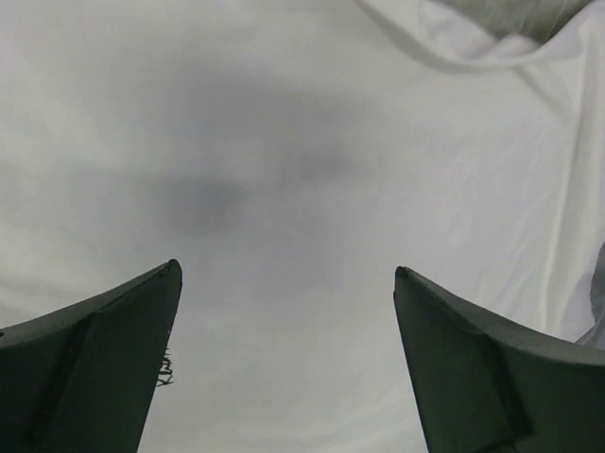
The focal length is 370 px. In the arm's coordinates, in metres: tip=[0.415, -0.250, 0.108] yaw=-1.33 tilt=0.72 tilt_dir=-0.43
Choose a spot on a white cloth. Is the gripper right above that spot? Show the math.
White cloth: pixel (297, 148)
Where the gripper would land: (222, 215)
Offset right in the picture ≈ 0.048 m
Offset up in the picture ≈ 0.038 m
Picture right, in the arm's axes = (cos(yaw), sin(yaw)) = (cos(-1.33), sin(-1.33)) = (0.238, -0.971)
Picture up, in the arm's axes = (-sin(yaw), cos(yaw)) = (0.971, 0.238)
Move = offset right · picture right + offset up · picture up = 0.048 · (0.238, -0.971) + 0.038 · (0.971, 0.238) = (0.048, -0.038) m
New position = tip + move = (0.415, -0.250) + (0.048, -0.038) = (0.463, -0.288) m
Length of the move = √(0.048² + (-0.038)²) = 0.061 m
Lined up (within 0.02 m)? 0.061 ≥ 0.02, so no
